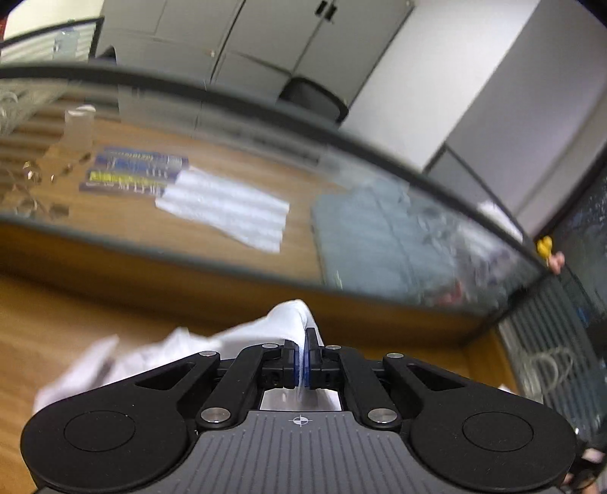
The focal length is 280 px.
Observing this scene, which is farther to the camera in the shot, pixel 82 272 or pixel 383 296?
pixel 383 296

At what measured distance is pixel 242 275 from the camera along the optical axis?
0.392 meters

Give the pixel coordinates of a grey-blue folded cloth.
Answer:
[372,236]

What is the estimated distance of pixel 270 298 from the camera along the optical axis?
17.11 inches

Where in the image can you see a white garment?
[243, 342]

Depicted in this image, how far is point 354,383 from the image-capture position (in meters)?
0.082

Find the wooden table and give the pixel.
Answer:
[57, 315]

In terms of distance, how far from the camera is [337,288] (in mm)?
460

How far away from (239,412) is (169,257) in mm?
325

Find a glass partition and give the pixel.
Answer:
[266,182]

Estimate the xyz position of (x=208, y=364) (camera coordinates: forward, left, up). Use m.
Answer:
(0.092, 0.035, -0.037)

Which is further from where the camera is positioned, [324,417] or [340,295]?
[340,295]

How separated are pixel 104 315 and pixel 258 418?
441 mm

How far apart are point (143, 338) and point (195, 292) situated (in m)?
0.121

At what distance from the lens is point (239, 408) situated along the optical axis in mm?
66

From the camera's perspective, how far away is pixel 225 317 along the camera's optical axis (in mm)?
456

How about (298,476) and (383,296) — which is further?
(383,296)

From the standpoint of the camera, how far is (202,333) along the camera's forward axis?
1.462 ft

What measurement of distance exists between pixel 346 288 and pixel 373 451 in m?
0.427

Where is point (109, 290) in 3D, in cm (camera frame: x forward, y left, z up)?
(36.5, 30.8, -4.8)

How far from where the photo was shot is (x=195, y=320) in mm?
448
